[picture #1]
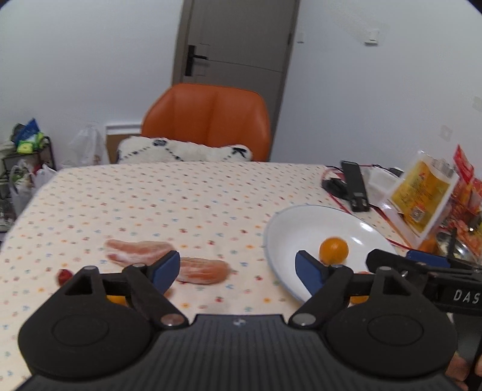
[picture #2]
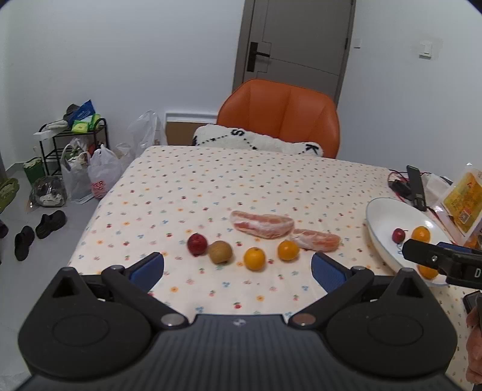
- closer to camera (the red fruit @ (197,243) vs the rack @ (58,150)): the red fruit
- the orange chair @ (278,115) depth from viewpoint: 32.9 inches
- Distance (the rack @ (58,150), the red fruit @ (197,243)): 80.4 inches
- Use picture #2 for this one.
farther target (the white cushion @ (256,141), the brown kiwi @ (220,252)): the white cushion
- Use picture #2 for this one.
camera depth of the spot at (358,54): 49.2 inches
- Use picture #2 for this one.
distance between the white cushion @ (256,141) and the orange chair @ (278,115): 6.9 inches
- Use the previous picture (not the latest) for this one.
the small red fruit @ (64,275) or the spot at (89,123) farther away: the spot at (89,123)
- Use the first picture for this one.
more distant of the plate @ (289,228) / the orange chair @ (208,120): the orange chair
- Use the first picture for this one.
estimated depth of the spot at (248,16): 48.6 inches
